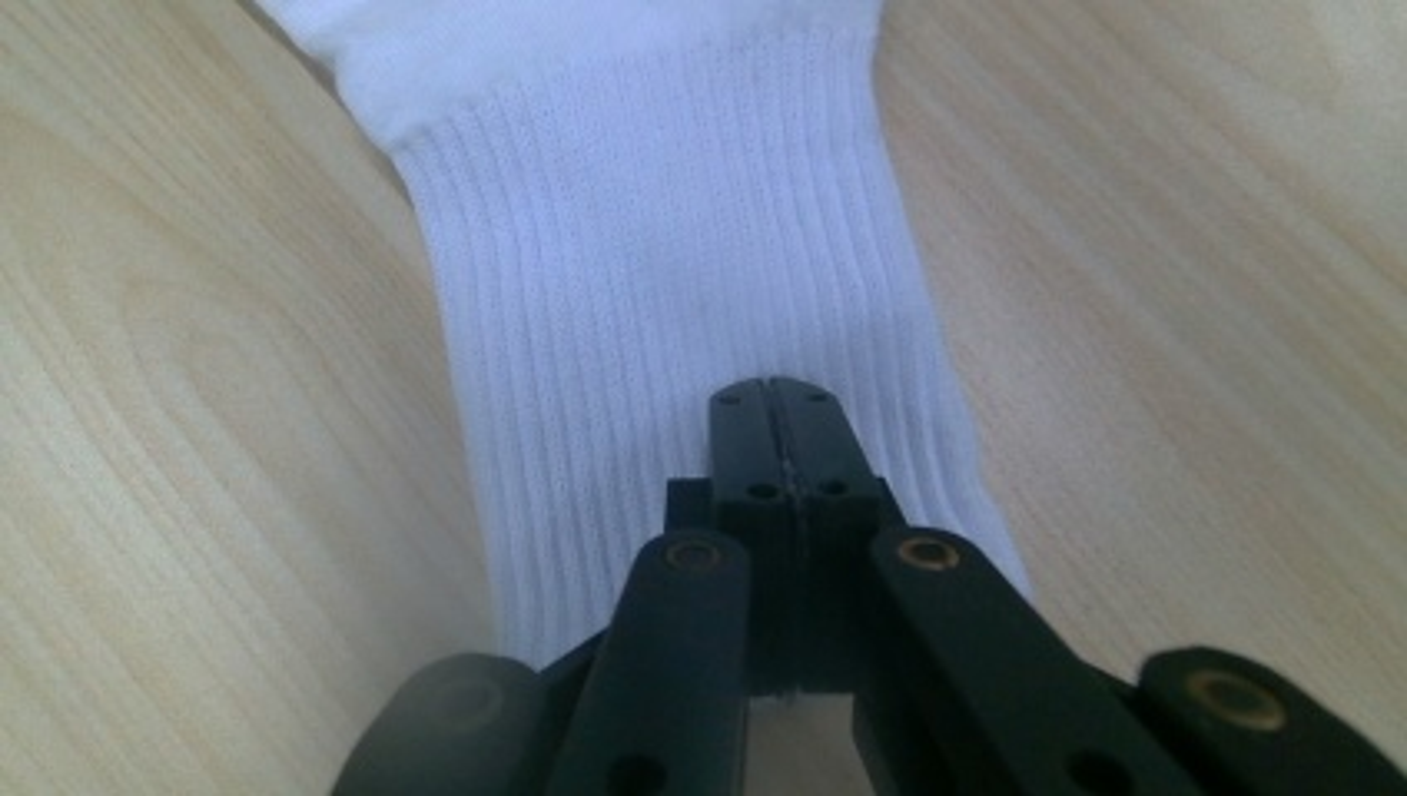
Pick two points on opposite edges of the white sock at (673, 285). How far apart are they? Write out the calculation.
Physical span ~ 7.4 cm
Edge pixels: (449, 343), (905, 227)
Span in pixels = sqrt((905 - 449)**2 + (343 - 227)**2) = 471 px
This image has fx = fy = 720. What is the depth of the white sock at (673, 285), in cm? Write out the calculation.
Distance from the camera = focal length * physical span / span in pixels = 720 * 7.4 / 471 = 11.3 cm
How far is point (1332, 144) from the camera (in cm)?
11.7
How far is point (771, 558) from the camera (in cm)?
6.7
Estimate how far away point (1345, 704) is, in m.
0.116
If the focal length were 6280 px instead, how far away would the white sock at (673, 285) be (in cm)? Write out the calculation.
Distance from the camera = focal length * physical span / span in pixels = 6280 * 7.4 / 471 = 98.7 cm
